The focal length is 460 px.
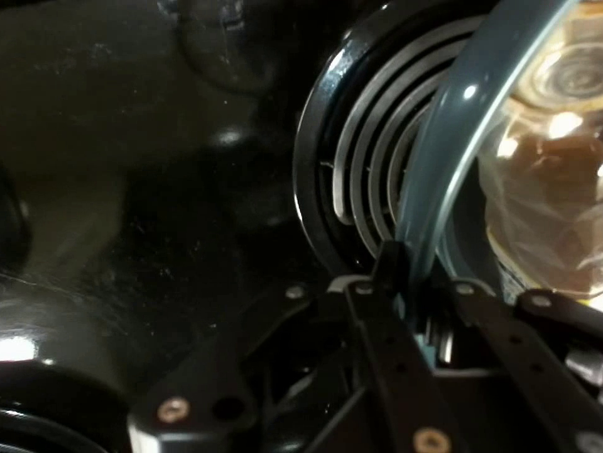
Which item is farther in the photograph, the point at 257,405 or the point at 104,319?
the point at 104,319

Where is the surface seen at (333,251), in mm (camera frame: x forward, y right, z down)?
(320, 23, 18)

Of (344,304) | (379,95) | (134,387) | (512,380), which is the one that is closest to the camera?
(512,380)

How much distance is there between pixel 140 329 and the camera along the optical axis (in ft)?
1.115

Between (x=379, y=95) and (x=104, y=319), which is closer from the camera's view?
(x=379, y=95)

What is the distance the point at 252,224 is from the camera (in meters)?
0.313

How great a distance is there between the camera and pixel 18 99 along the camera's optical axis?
277mm

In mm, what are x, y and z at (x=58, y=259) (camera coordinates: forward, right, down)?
(316, -163, 22)

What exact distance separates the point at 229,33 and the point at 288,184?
0.096 m

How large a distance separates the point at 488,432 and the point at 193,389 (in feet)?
0.182

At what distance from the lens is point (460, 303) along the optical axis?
0.123 m

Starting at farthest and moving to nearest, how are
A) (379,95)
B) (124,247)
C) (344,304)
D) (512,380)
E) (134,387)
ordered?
1. (134,387)
2. (124,247)
3. (379,95)
4. (344,304)
5. (512,380)

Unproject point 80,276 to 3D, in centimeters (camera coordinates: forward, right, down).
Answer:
(32.2, -15.1, 3.4)

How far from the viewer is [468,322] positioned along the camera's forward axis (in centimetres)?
11.4

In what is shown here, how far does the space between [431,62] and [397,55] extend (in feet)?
0.069

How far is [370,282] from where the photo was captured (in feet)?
0.439

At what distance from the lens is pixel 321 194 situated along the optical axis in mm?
303

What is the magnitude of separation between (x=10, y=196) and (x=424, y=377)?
30.0 cm

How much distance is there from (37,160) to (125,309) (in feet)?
0.376

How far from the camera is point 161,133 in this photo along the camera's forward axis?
0.944ft

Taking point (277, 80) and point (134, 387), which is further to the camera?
point (134, 387)

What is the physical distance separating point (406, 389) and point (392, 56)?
0.234 m

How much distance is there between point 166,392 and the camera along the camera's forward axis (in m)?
0.091
